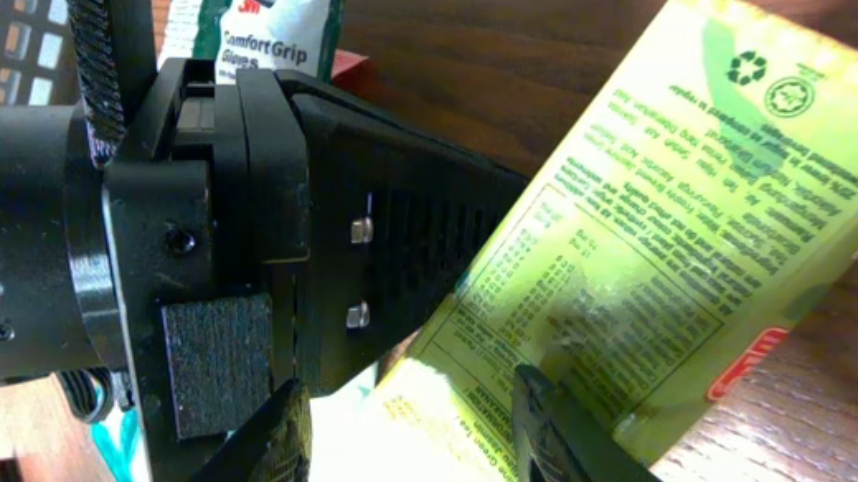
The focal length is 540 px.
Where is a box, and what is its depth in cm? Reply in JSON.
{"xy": [680, 193], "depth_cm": 8.7}
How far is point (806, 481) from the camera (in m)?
0.107
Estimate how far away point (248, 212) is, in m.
0.081
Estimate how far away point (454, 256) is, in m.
0.129
